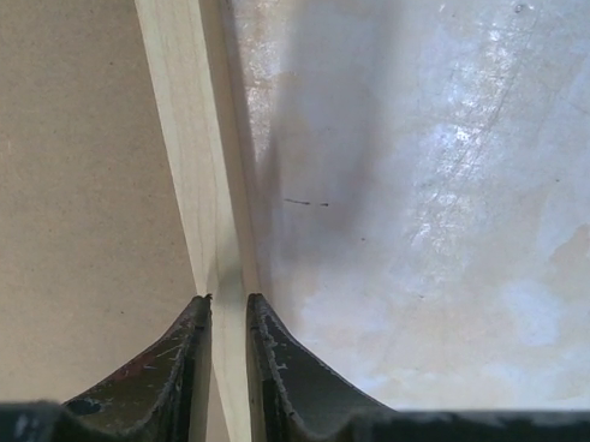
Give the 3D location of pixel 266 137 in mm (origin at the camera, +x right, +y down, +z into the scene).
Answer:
(-8, -23, 142)

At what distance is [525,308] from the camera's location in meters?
0.158

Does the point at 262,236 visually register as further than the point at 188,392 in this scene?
Yes

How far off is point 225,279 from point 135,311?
4.4 centimetres

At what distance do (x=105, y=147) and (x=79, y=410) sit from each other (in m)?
0.096

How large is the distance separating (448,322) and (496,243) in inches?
1.21

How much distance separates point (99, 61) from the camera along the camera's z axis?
13.4cm

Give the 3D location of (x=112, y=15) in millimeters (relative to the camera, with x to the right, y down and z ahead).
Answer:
(-46, -52, 128)

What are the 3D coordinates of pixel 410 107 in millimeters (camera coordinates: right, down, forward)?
(28, -28, 134)

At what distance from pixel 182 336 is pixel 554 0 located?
10.7cm

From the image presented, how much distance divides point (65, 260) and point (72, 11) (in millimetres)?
82

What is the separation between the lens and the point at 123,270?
16.9 centimetres

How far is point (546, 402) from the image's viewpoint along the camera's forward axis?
0.575ft

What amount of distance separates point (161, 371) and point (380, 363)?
0.348 feet

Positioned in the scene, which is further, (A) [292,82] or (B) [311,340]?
(B) [311,340]

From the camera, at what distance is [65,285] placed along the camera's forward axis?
0.177 meters

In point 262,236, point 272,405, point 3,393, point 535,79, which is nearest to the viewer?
point 272,405

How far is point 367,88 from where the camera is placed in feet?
0.435

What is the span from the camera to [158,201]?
0.153 metres

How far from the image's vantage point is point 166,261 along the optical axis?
16.5cm

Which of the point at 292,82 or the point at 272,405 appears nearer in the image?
the point at 272,405

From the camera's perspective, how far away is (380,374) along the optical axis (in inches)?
7.06

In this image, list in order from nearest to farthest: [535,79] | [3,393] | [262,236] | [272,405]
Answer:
[272,405] < [535,79] < [262,236] < [3,393]
